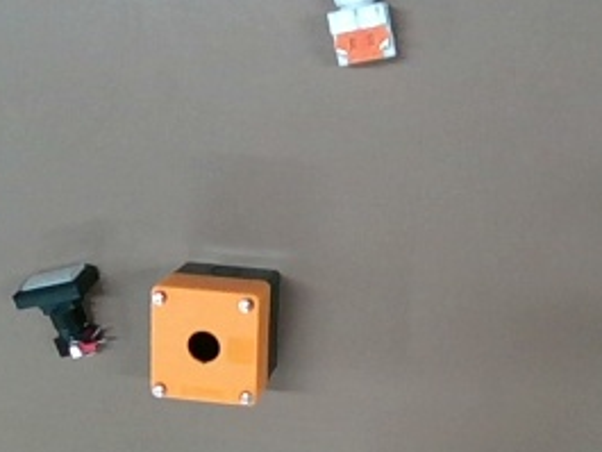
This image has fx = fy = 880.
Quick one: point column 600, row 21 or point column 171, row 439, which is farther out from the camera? Point column 171, row 439
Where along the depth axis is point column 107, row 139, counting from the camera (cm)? About 63.7 centimetres
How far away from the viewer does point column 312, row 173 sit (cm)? About 61.3 centimetres
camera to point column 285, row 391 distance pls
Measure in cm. About 65.2 centimetres
